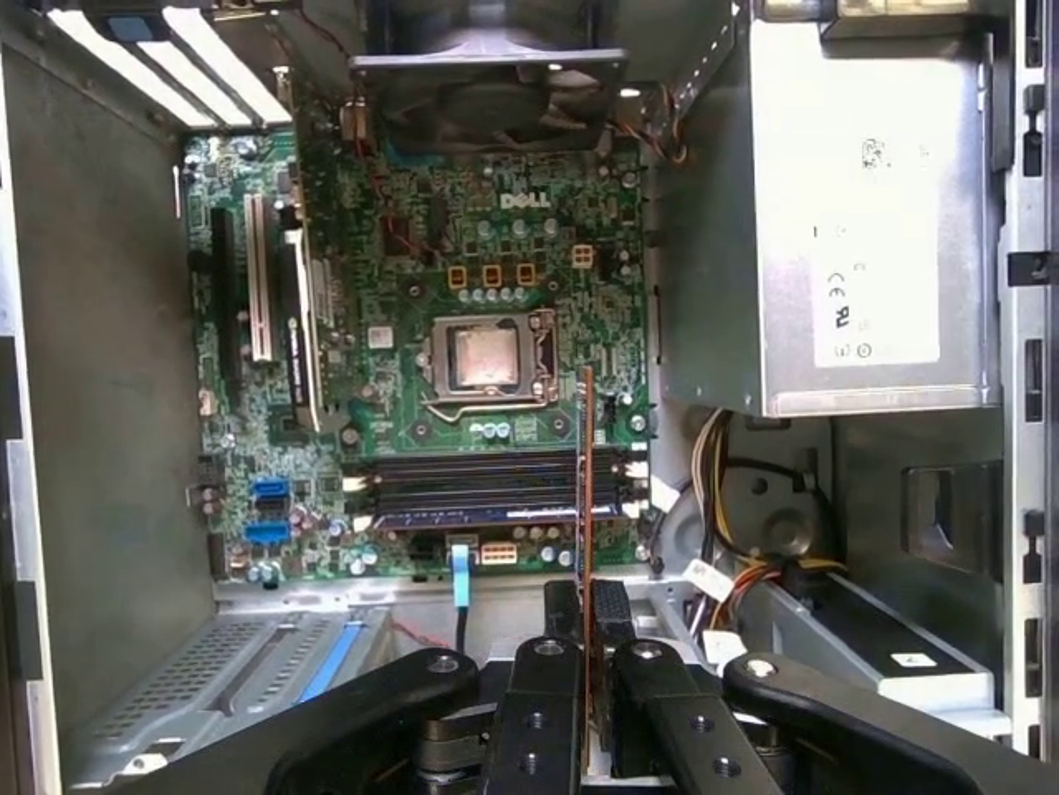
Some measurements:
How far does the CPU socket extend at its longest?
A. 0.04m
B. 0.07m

B

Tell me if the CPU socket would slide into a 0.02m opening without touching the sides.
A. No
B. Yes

A

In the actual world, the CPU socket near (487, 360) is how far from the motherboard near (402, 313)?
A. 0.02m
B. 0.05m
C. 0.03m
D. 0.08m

B

